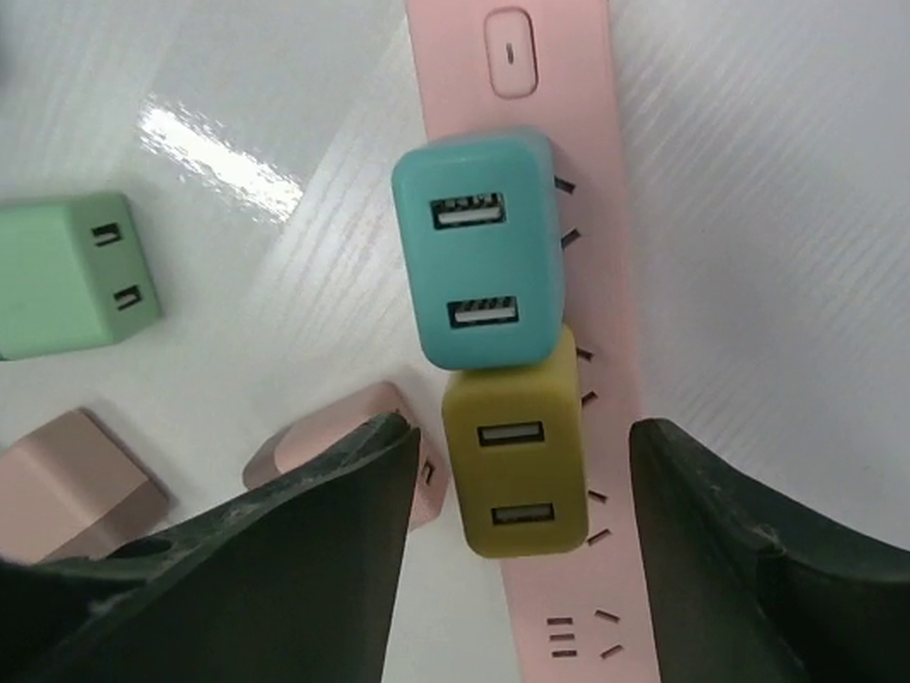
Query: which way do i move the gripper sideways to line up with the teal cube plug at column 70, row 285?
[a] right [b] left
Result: b
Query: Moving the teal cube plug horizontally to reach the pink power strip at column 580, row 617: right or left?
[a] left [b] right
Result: b
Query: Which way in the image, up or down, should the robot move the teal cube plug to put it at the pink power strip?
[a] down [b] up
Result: a
